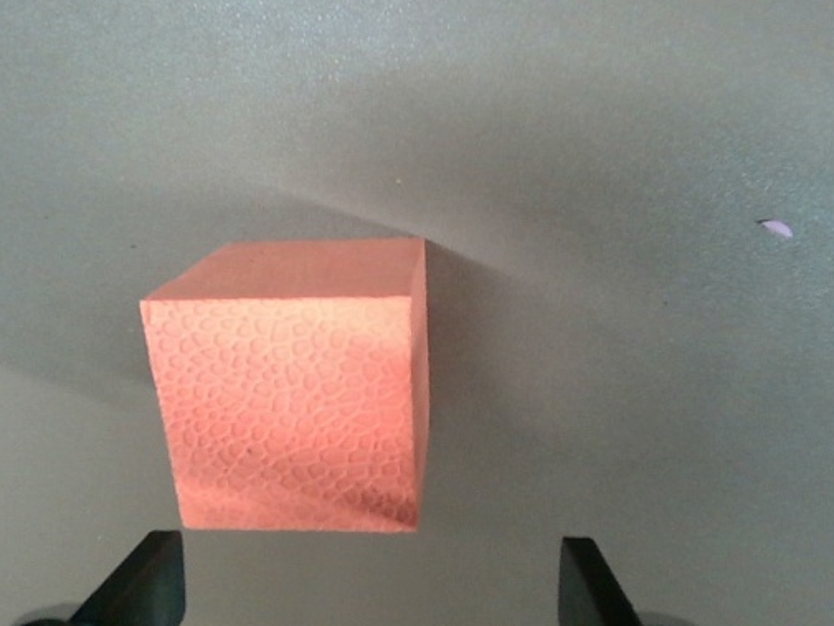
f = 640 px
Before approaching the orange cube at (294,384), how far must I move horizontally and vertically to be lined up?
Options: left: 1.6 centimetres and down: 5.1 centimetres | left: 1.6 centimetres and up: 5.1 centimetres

left: 1.6 centimetres and up: 5.1 centimetres

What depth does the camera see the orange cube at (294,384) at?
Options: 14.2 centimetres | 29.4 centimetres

14.2 centimetres

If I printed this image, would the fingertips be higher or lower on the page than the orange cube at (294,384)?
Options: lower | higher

lower

